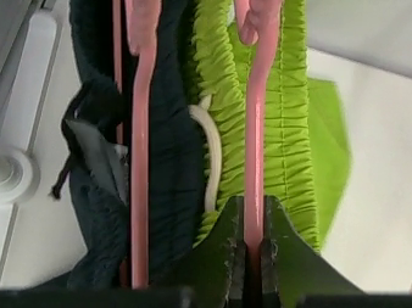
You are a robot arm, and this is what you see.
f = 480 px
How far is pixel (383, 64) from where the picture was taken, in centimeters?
58.9

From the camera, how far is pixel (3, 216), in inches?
19.2

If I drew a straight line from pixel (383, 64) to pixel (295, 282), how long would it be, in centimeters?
57.2

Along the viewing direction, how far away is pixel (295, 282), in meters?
0.078

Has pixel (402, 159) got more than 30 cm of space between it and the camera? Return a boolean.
True

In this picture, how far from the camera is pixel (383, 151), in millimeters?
567

